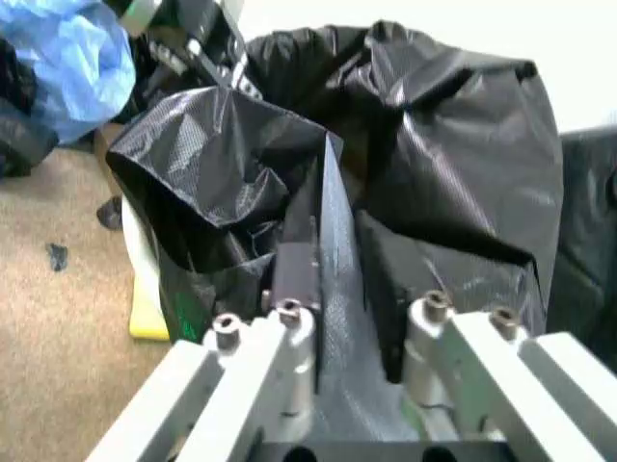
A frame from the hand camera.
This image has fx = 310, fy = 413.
nearer to lens (the surface at column 39, row 307 / the surface at column 118, row 251)	The surface at column 39, row 307
the surface at column 442, row 99 camera distance	15 centimetres
the surface at column 122, row 269 camera distance	57 centimetres
depth to the surface at column 90, row 21	60 centimetres
the surface at column 57, row 205 distance from viewpoint	58 centimetres
the surface at column 122, row 269–the surface at column 118, row 251 distance	3 centimetres
3D distance between the surface at column 90, row 21 and the surface at column 39, row 307	42 centimetres
the surface at column 92, row 122 depth	62 centimetres
